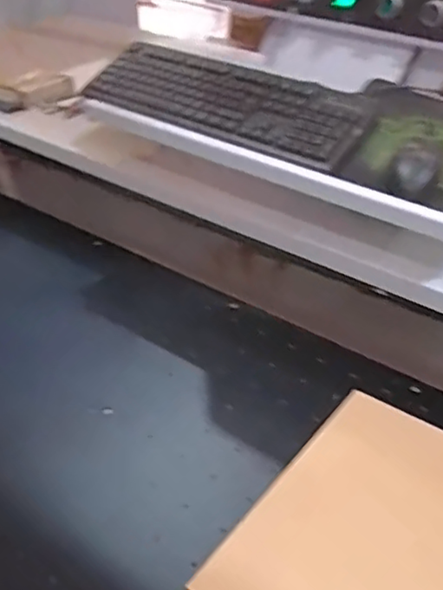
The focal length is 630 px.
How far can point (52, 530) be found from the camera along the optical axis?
2.145ft

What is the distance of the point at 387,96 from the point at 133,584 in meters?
0.699

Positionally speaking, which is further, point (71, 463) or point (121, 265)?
point (121, 265)

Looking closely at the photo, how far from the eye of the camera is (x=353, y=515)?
59.6cm

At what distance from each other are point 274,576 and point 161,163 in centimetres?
65.4

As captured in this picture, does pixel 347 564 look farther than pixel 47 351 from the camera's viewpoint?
No

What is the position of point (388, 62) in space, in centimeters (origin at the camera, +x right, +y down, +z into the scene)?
(23.7, -32.9, 91.8)

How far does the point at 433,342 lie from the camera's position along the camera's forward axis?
1.187m

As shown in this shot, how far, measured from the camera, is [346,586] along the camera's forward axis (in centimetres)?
56.4

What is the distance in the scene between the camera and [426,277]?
783 millimetres

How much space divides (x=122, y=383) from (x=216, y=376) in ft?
0.418

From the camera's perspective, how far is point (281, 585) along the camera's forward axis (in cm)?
57.0

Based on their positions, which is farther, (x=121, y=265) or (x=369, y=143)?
(x=121, y=265)

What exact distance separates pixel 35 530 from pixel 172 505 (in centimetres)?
15.0

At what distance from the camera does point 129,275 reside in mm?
1034

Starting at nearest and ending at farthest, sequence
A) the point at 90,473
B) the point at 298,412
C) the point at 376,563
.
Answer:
the point at 376,563 < the point at 90,473 < the point at 298,412

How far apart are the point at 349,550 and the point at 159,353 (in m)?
0.405

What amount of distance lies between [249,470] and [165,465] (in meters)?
0.100

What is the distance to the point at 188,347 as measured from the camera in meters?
0.905

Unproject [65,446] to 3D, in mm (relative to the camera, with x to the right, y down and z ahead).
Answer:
(-186, 180, 733)

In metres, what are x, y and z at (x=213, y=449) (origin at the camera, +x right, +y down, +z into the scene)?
(-0.010, 0.187, 0.750)

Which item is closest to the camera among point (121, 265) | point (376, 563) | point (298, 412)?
point (376, 563)

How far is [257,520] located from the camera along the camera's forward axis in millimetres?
598
